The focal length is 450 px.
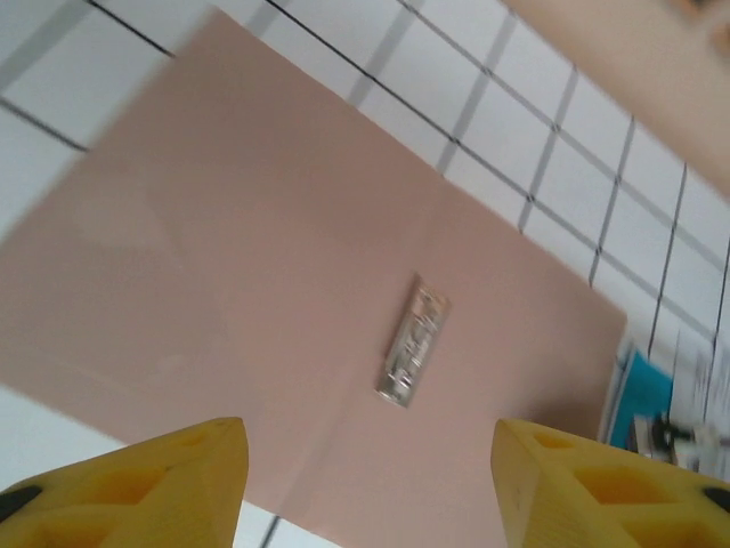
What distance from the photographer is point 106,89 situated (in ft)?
1.028

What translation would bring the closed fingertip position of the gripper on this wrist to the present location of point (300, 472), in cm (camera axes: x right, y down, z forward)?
(-4.5, 10.1, 21.8)

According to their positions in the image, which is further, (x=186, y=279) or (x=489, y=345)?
(x=489, y=345)

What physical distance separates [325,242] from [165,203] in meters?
0.118

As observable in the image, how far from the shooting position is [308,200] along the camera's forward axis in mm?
357

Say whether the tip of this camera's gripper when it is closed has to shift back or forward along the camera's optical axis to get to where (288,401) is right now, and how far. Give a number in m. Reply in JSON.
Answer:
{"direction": "forward", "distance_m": 0.225}

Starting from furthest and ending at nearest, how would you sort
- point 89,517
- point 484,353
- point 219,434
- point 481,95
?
point 481,95 → point 484,353 → point 219,434 → point 89,517

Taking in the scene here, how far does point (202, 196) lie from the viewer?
1.066 feet

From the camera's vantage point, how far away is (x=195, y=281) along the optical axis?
1.021 feet

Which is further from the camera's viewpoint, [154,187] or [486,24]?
[486,24]

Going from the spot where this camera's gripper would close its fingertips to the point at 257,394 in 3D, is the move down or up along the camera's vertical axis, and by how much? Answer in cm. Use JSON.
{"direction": "down", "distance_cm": 4.7}

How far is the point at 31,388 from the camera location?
0.263 m

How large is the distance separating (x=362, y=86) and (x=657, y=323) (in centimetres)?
40.2

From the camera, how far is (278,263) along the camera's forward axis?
337mm

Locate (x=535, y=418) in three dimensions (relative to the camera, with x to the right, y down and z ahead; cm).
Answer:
(15.4, 12.6, 39.9)

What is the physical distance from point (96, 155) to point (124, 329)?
11.9cm

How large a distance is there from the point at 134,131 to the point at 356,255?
7.23 inches

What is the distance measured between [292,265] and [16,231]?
175 millimetres

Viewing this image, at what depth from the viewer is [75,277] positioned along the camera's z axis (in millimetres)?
283

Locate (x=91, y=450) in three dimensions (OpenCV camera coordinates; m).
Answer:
(-0.163, 0.104, 0.268)

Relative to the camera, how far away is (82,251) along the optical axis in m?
0.288

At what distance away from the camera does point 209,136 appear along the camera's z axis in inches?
13.22

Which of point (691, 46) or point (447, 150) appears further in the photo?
point (691, 46)

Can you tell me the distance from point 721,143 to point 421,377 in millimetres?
498

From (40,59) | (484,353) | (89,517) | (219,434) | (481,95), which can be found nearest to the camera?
(89,517)

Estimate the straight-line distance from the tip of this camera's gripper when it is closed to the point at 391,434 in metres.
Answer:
0.265

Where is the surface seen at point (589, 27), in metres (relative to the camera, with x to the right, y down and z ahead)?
(0.253, -0.278, 0.499)
